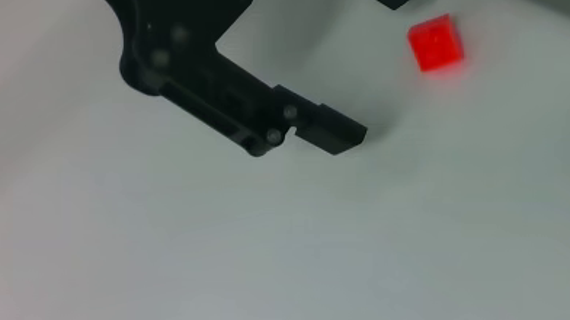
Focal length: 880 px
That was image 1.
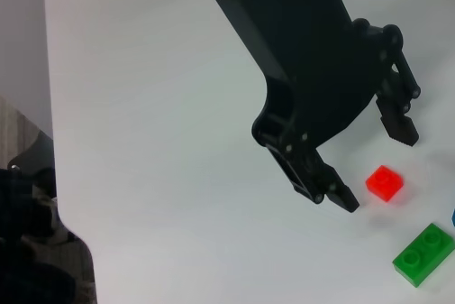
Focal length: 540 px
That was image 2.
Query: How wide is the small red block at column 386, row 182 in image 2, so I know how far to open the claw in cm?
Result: About 1.9 cm, judging by the image.
